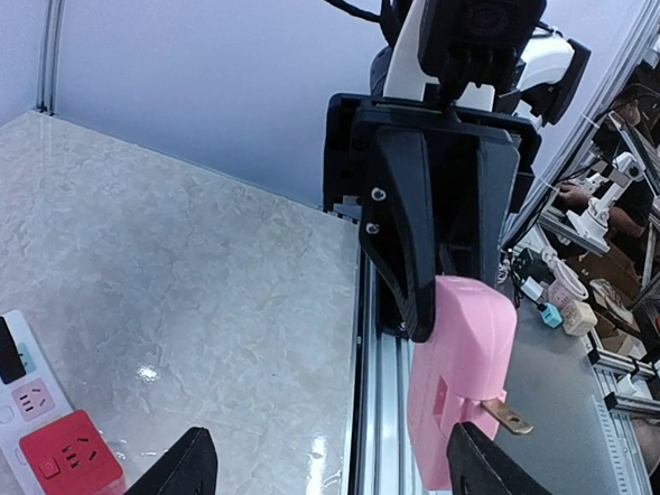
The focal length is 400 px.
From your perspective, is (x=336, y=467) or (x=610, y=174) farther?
(x=610, y=174)

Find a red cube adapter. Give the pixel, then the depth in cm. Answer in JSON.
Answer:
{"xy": [70, 461], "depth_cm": 19.7}

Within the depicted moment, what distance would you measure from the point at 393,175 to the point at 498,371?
7.9cm

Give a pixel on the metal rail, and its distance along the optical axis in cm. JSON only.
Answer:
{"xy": [383, 428], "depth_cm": 41.6}

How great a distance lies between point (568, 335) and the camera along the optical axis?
0.709 m

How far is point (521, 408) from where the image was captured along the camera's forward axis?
51.0 centimetres

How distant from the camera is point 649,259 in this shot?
3013 millimetres

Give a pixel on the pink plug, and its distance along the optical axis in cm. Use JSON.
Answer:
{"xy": [461, 370], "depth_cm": 9.6}

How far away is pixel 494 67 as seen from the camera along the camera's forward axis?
12.2cm

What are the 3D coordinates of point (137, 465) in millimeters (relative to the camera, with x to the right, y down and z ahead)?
(-171, 194, 287)

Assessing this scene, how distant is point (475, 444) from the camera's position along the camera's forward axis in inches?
3.08

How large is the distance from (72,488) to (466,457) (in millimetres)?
249

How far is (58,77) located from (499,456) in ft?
3.046

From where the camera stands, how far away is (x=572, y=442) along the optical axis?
0.489 meters

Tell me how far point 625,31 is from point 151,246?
86.4 cm

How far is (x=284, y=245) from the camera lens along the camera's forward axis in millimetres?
594

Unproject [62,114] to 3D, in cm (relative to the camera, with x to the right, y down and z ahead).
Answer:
(-58.5, -29.2, 69.6)

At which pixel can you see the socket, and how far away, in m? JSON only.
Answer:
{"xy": [37, 399], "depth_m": 0.261}

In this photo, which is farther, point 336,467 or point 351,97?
point 336,467

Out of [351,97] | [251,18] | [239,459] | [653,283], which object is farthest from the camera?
[653,283]

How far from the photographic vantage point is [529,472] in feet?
1.393

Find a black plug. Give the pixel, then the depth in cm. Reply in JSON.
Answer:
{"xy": [1, 348], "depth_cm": 23.5}
